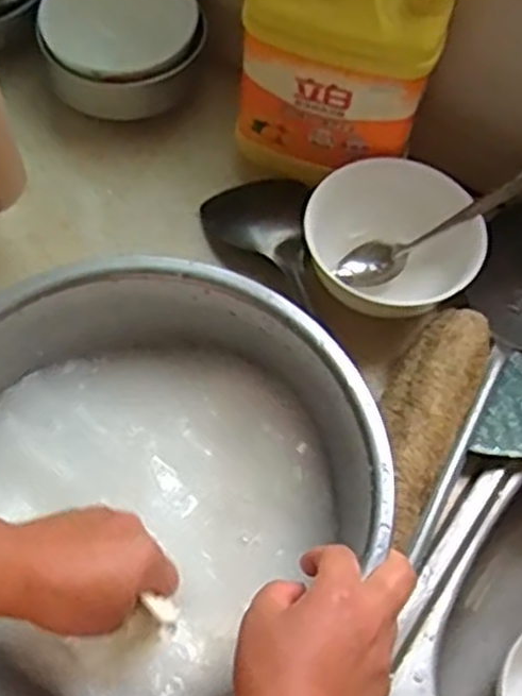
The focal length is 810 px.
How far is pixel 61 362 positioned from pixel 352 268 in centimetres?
23.8

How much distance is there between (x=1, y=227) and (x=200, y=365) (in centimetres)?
22.8

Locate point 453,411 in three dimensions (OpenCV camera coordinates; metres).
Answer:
(0.134, 0.045, 0.566)

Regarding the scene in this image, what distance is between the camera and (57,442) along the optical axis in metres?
0.557

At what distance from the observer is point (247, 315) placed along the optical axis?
0.552 meters

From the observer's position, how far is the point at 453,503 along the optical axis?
591 mm

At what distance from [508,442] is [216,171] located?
342 millimetres

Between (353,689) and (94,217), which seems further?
(94,217)

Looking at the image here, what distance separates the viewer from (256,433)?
1.870 ft

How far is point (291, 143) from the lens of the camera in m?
0.669

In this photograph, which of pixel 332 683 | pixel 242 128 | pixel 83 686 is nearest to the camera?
pixel 332 683

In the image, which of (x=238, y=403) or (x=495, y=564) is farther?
(x=495, y=564)

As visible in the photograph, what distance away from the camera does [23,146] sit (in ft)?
2.332

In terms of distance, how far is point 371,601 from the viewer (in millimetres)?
432

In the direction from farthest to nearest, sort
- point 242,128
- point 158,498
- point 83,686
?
1. point 242,128
2. point 158,498
3. point 83,686

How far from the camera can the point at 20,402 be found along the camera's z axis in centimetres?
56.2

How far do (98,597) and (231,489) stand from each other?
0.455 feet

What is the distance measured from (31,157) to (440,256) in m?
0.364

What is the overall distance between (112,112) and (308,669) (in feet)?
1.658

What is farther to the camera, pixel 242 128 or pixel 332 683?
pixel 242 128

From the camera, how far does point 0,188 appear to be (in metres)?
0.593

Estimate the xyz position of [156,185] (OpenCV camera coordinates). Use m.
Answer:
(-0.093, -0.144, 0.716)

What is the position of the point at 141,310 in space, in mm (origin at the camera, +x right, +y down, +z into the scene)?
(-84, -26, 565)
